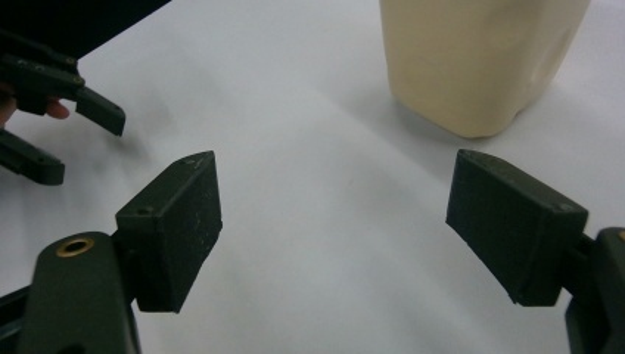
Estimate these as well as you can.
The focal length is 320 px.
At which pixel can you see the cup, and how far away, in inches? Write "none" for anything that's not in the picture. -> (478, 61), 5.8 inches
